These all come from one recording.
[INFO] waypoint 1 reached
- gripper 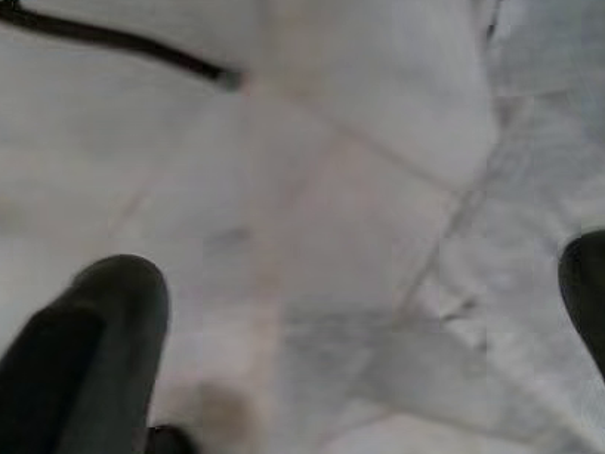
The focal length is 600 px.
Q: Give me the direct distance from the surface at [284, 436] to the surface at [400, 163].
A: 32.7 cm.
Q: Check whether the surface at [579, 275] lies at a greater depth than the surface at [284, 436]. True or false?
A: False.
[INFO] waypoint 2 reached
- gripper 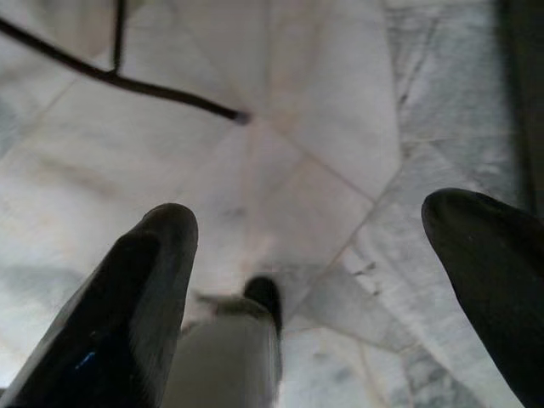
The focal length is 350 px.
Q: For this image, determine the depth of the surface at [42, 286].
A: 63.7 cm.
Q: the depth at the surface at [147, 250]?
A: 6.8 cm.
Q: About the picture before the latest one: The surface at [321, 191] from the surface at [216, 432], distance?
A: 28.3 cm.
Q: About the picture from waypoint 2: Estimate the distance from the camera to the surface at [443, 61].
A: 69.7 cm.
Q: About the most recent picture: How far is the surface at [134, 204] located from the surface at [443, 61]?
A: 67.8 cm.
